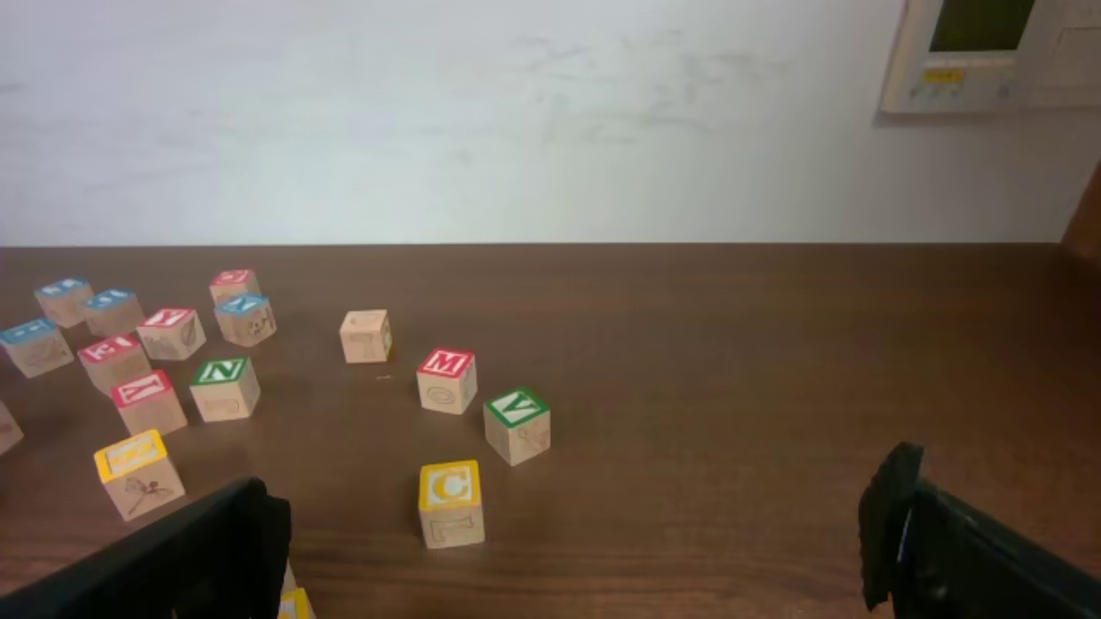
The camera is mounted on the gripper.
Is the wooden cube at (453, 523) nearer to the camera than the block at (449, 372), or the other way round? Pretty sure it's the wooden cube.
